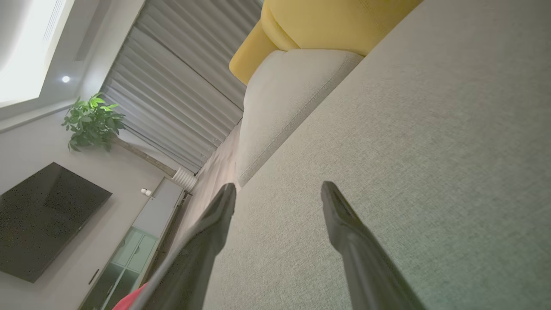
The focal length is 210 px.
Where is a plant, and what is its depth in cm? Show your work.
Location: (92, 122)
Endpoints: (75, 150), (107, 104)
Size in the image = √((107 - 75)² + (150 - 104)²) = 56 px
Real size ≈ 76.0 cm
Depth = focal length × real size / size in the image = 210 × 76.0 / 56 = 285.0 cm
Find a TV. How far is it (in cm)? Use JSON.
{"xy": [43, 220], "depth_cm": 193.8}
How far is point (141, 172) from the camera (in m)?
3.32
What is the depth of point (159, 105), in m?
3.62
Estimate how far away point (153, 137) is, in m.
3.87
